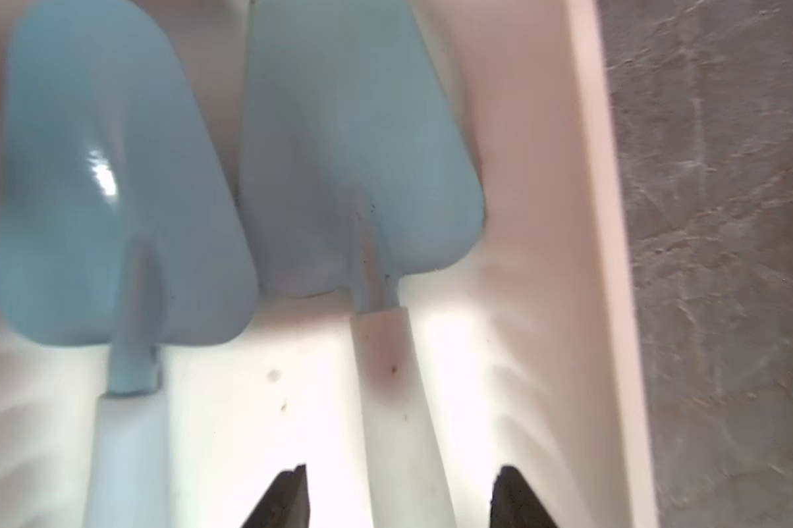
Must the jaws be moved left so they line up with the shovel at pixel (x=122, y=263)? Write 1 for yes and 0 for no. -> 1
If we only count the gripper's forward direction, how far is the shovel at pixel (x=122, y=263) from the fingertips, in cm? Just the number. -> 4.9
